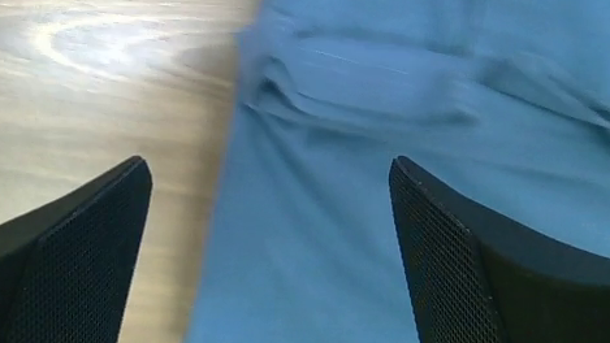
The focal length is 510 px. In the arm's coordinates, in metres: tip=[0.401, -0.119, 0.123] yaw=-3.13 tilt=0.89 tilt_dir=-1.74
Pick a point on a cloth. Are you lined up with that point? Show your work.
Cloth: at (448, 22)
Where the gripper would land if lowered straight down: (231, 137)
Gap right in the image: about 0.116 m
Gap up in the image: about 0.059 m
Image right, in the arm's axes = (cos(yaw), sin(yaw)) = (cos(-3.13), sin(-3.13)) = (-1.000, -0.012)
Image up, in the arm's axes = (-sin(yaw), cos(yaw)) = (0.012, -1.000)
Move = gap right * image right + gap up * image up = 0.116 * (-1.000, -0.012) + 0.059 * (0.012, -1.000) = (-0.115, -0.060) m
Target = tip + move = (0.401, -0.119) + (-0.115, -0.060) = (0.286, -0.179) m
Distance to move = sqrt((-0.115)^2 + (-0.060)^2) = 0.130 m
Lined up (within 0.02 m)? 0.130 >= 0.02, so no
